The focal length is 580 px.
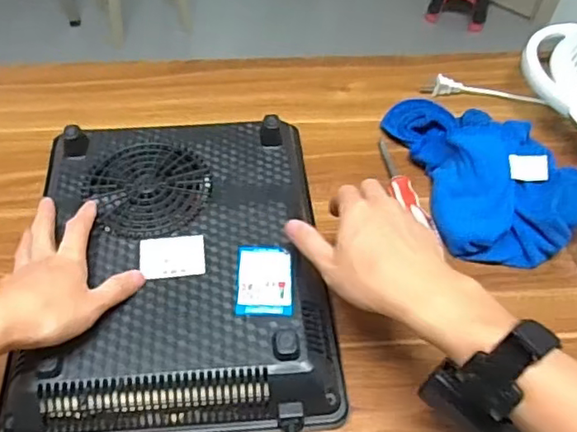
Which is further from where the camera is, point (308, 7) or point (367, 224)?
point (308, 7)

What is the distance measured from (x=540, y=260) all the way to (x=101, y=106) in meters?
0.523

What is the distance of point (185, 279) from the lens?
486 mm

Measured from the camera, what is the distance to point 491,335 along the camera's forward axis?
348 millimetres

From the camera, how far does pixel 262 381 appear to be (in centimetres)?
44.0

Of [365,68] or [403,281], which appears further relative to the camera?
[365,68]

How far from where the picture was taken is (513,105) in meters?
0.757

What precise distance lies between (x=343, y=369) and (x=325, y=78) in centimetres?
39.6

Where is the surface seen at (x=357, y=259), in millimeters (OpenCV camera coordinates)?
(48, 30, 409)

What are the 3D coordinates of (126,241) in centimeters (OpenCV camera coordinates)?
(-14.5, 2.3, 50.9)

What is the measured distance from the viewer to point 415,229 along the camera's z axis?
42.3 cm

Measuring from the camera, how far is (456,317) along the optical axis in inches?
14.29

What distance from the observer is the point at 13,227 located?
573 mm

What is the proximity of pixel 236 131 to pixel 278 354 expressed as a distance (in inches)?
10.79

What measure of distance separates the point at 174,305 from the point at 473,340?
9.25 inches

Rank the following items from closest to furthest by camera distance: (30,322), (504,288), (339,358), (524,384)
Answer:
(524,384) → (30,322) → (339,358) → (504,288)

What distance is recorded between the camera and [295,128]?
0.664 metres

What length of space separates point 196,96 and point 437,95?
0.306m

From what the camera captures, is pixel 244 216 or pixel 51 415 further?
pixel 244 216

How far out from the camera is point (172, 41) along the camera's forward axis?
7.036 feet

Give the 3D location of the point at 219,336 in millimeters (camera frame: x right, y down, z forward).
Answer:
(-55, 95, 452)

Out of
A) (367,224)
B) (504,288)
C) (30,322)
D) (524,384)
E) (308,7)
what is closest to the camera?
(524,384)

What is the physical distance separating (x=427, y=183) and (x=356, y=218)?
0.745ft
